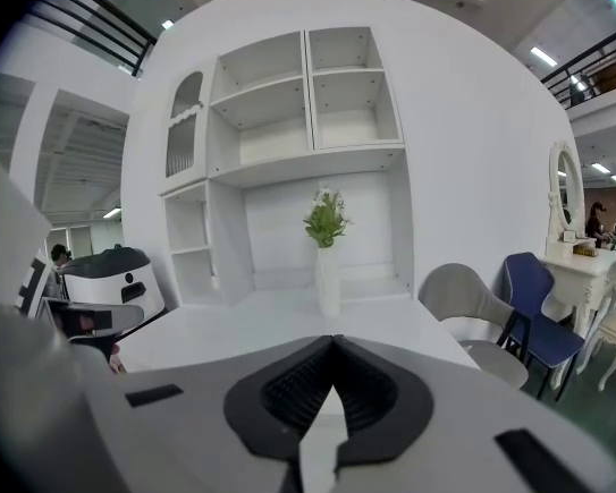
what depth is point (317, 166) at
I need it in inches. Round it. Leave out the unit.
23
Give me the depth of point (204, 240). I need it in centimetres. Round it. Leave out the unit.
86
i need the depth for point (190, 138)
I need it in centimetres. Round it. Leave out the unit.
56
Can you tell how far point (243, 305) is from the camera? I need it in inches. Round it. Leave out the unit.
26
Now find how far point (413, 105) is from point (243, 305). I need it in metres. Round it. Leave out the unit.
1.16
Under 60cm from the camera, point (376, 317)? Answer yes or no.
Yes.
